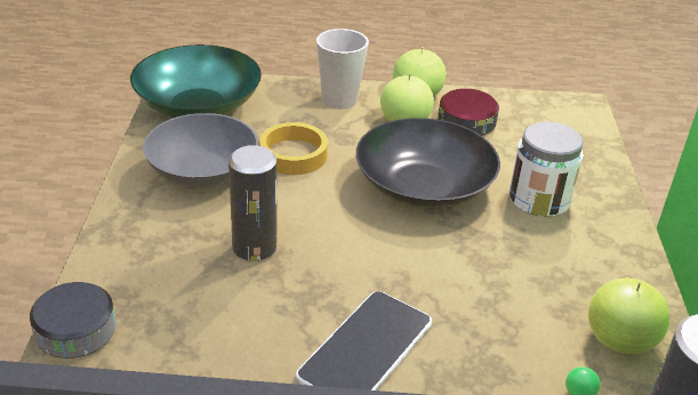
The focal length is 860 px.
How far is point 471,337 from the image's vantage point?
36.53 inches

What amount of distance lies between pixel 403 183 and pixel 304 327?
29.0cm

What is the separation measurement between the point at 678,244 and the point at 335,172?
2.034 ft

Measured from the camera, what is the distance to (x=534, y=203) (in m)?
1.09

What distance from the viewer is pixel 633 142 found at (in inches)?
95.75

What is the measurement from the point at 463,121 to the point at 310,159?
0.23 meters

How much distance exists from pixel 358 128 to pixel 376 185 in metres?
0.20

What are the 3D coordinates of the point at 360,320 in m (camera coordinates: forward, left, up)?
(0.927, -0.012, -0.132)

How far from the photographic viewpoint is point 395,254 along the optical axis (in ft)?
3.38

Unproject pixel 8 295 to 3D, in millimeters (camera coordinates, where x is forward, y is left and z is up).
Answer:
(1829, 737, -212)

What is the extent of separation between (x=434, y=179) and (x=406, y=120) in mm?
98

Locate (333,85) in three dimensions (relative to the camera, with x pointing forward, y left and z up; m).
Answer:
(1.257, 0.024, 0.165)

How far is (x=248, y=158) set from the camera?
940mm

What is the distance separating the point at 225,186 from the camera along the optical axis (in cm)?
111.9

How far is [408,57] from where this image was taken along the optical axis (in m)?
1.28

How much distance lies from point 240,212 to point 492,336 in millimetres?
306

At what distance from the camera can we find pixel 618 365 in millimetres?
907

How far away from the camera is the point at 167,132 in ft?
3.80
